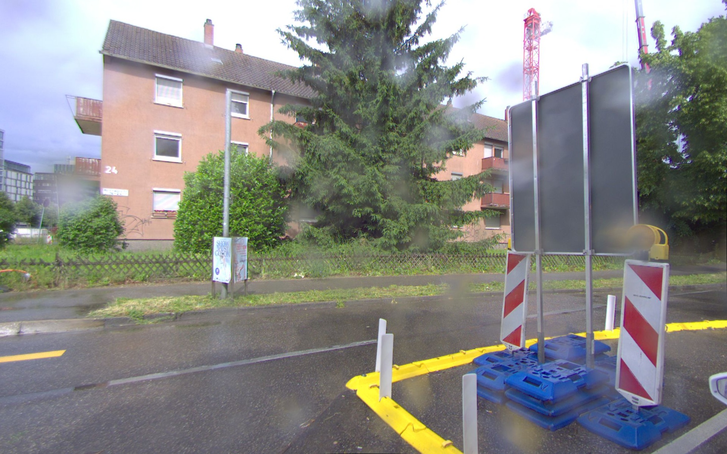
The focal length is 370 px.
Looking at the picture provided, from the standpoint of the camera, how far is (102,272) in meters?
9.15

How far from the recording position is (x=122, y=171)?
59.1ft

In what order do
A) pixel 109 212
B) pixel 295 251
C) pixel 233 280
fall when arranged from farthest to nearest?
1. pixel 109 212
2. pixel 295 251
3. pixel 233 280

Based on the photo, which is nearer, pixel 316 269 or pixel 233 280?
pixel 233 280

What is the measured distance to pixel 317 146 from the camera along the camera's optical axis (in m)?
15.0

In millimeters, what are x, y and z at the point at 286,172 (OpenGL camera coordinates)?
(-3043, 2115, -14276)

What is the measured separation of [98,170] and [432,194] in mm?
15603

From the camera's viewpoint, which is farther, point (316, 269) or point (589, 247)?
point (316, 269)

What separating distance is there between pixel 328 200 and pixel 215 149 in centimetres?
873

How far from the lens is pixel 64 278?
8735mm

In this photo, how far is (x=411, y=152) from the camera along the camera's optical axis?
14.3 meters

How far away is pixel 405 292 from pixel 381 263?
4.23 m

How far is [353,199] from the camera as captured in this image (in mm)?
14341

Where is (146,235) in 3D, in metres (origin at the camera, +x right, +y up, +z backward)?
(-10.92, -0.28, -18.51)

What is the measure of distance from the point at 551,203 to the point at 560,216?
157 millimetres

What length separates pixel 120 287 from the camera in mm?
8753

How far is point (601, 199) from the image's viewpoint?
11.2ft

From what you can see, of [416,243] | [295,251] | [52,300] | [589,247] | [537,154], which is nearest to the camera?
[589,247]

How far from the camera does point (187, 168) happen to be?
1945 cm

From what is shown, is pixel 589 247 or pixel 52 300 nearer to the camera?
pixel 589 247

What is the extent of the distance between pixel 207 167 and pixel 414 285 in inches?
427

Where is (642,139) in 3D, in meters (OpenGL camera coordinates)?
(12.25, 3.88, -16.54)

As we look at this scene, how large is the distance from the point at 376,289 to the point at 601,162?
5894mm
